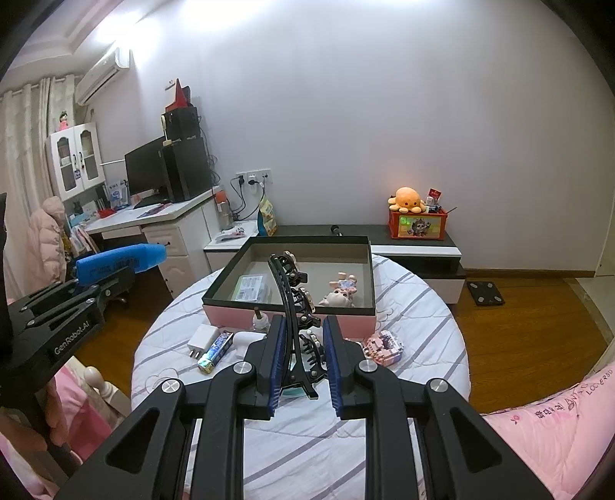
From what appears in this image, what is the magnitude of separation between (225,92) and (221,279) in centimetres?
137.7

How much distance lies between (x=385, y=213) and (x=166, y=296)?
5.728 feet

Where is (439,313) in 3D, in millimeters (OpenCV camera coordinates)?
(233, 85, 349)

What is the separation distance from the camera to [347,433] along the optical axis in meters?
0.21

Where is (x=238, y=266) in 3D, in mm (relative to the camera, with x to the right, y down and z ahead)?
(-137, 6, 494)

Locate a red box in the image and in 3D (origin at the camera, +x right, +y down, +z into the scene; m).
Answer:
(416, 219), at (0.616, -0.240, 1.165)

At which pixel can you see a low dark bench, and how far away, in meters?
(419,239), 1.218 meters

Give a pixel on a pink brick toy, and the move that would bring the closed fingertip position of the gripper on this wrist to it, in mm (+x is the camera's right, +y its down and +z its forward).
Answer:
(384, 345), offset (110, 74, 165)

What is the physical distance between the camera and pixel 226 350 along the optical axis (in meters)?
0.34

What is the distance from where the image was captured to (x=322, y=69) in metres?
1.01

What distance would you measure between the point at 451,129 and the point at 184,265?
5.804ft

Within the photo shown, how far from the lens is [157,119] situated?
51.50 inches

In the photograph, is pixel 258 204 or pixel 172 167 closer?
pixel 172 167

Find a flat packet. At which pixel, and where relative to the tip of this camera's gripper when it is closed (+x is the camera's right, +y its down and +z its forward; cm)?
[250,287], offset (-9.5, 0.6, 28.9)

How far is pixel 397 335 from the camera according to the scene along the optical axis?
32.7cm

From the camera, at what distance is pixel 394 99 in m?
1.03

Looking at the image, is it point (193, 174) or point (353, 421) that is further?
point (193, 174)

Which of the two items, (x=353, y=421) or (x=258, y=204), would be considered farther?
(x=258, y=204)

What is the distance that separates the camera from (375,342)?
0.30 m

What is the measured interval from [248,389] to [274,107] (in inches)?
58.45

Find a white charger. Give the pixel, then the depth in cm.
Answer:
[201,337], 34.1 cm

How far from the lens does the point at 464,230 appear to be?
1326 millimetres

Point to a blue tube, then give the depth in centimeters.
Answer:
[120,263], 16.0 centimeters
